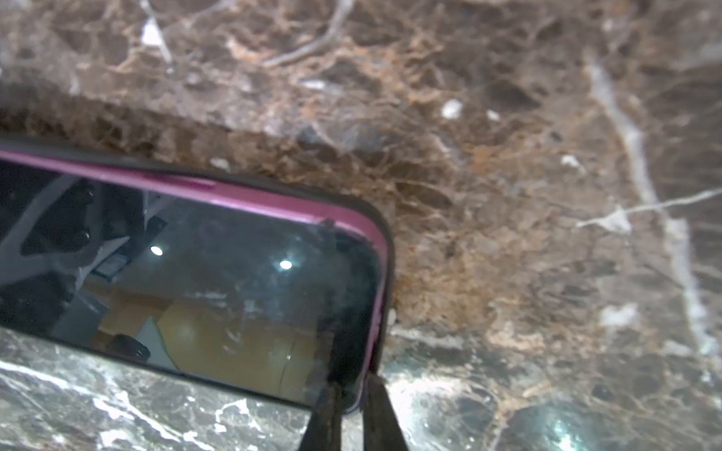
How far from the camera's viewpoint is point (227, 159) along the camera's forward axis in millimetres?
82

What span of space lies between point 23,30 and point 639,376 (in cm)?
18.8

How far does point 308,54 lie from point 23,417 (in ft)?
0.74

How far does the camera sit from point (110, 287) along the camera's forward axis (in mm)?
92

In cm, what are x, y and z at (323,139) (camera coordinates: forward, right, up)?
(7.6, -0.9, 2.0)

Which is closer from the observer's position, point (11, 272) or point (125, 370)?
point (11, 272)

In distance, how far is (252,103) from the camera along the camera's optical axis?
0.248 ft

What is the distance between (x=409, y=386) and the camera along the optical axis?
10.5 cm

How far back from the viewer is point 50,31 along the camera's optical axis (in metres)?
0.08

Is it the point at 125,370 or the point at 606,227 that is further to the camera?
the point at 125,370

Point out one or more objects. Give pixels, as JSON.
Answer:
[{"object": "dark phone case", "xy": [198, 173]}]

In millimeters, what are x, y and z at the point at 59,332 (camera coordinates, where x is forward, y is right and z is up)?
(106, -106, -35)

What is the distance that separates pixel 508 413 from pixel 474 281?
0.05m

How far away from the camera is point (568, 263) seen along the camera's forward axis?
0.08 meters

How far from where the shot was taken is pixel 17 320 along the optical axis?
0.11 meters

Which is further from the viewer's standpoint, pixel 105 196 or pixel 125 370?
pixel 125 370

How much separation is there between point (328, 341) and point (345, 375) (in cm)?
1.3

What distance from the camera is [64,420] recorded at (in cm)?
15.1
